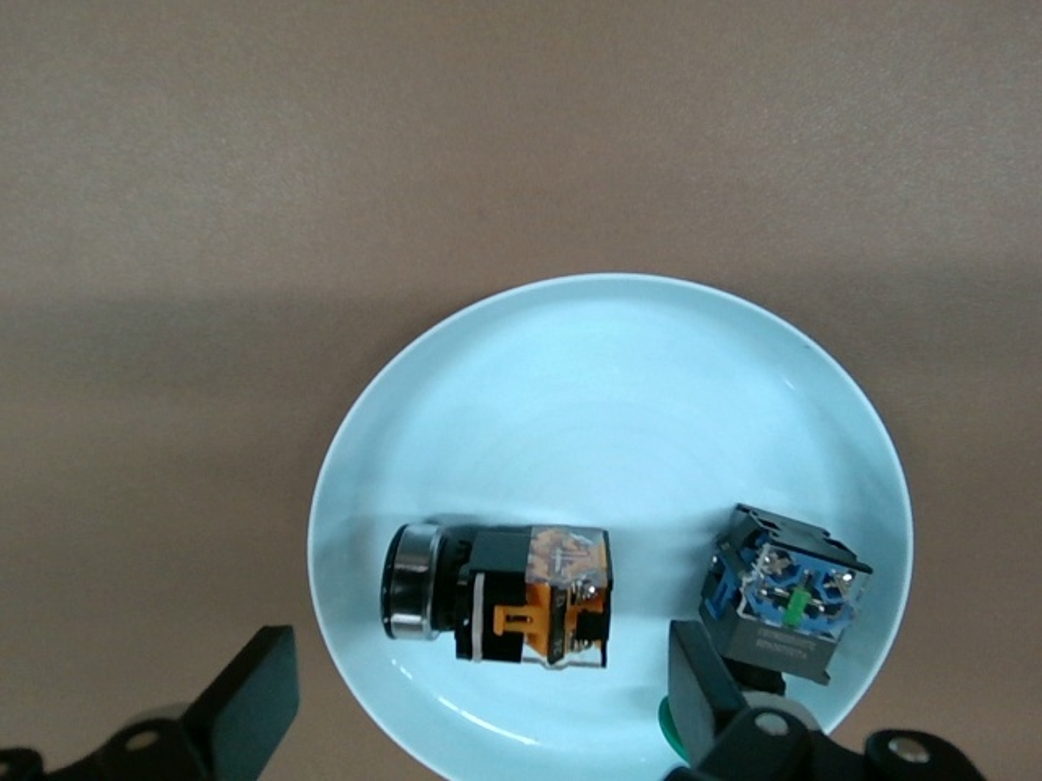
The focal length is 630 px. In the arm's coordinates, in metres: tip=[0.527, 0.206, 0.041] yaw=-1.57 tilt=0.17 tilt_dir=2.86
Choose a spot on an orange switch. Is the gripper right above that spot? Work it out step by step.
Orange switch: at (510, 593)
Going straight down, the gripper lands at: (491, 606)
Gap right in the picture ≈ 0.005 m
Gap up in the picture ≈ 0.004 m
Picture right, in the arm's axes = (cos(yaw), sin(yaw)) = (cos(-1.57), sin(-1.57)) = (0.001, -1.000)
Picture up, in the arm's axes = (-sin(yaw), cos(yaw)) = (1.000, 0.001)
Move = gap right · picture right + gap up · picture up = 0.005 · (0.001, -1.000) + 0.004 · (1.000, 0.001) = (0.004, -0.005) m
Target = tip + move = (0.527, 0.206) + (0.004, -0.005) = (0.531, 0.201) m
Length of the move = √(0.004² + (-0.005)²) = 0.006 m
Lined up (within 0.02 m)? 0.006 < 0.02, so yes
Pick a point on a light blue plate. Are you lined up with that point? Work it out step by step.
Light blue plate: at (619, 407)
Going straight down, the gripper lands at: (491, 606)
Gap right in the picture ≈ 0.038 m
Gap up in the picture ≈ 0.048 m
Picture right, in the arm's axes = (cos(yaw), sin(yaw)) = (cos(-1.57), sin(-1.57)) = (0.001, -1.000)
Picture up, in the arm's axes = (-sin(yaw), cos(yaw)) = (1.000, 0.001)
Move = gap right · picture right + gap up · picture up = 0.038 · (0.001, -1.000) + 0.048 · (1.000, 0.001) = (0.048, -0.038) m
Target = tip + move = (0.527, 0.206) + (0.048, -0.038) = (0.575, 0.168) m
Length of the move = √(0.048² + (-0.038)²) = 0.061 m
Lined up (within 0.02 m)? 0.061 ≥ 0.02, so no
